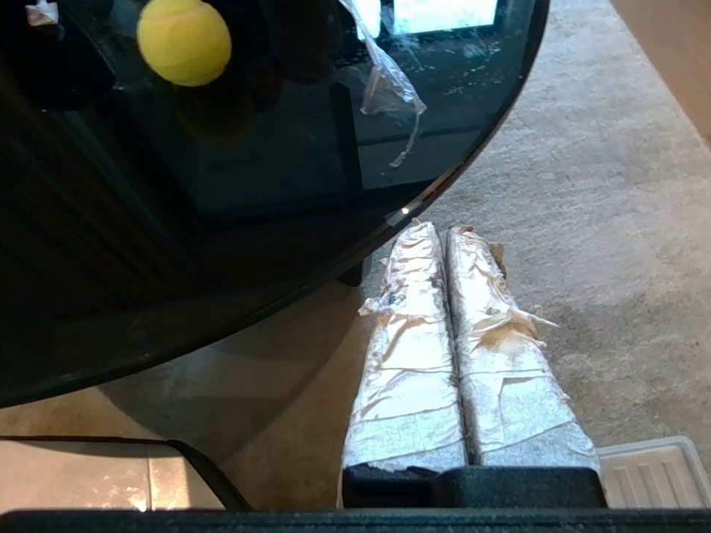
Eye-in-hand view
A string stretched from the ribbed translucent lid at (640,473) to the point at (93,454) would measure 64.2 cm.
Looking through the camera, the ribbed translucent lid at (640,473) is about 59.8 cm away.
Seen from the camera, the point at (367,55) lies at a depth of 39.2 cm.
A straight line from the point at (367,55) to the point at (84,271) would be 26.4 cm long.
